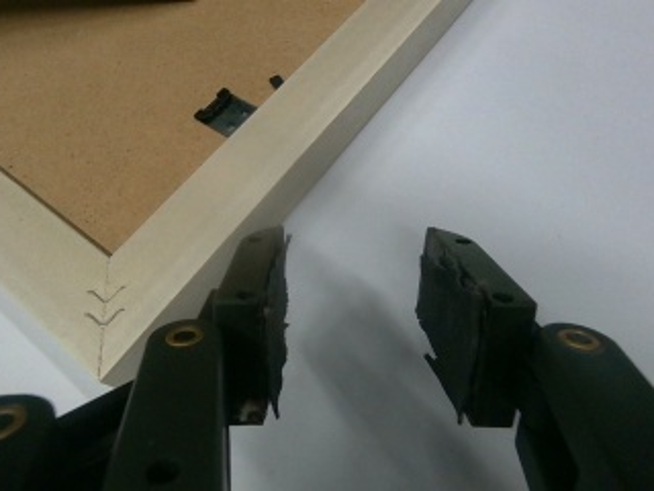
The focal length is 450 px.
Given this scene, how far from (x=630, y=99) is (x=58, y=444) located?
18.1 cm

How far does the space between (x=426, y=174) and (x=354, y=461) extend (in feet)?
0.279

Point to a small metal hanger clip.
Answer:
(223, 109)

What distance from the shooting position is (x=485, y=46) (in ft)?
0.548

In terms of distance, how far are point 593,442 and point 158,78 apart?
6.17 inches

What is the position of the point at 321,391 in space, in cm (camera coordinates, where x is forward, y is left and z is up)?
(11.2, 0.1, -3.7)

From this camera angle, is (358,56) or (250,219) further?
(358,56)

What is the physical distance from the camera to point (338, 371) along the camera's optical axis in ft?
0.374

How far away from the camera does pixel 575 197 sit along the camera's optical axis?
5.26 inches

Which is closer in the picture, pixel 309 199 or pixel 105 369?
pixel 105 369

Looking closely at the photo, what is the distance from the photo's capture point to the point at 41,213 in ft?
0.398

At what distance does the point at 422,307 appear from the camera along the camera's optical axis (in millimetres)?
105

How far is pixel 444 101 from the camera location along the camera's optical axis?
0.155 meters

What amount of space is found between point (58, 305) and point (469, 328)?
0.312 ft

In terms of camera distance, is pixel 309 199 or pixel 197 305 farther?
pixel 309 199

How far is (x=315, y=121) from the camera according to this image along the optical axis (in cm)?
12.9

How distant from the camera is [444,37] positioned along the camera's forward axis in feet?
0.559

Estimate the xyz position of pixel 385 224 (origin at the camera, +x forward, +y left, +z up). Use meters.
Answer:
(0.133, -0.017, 0.006)
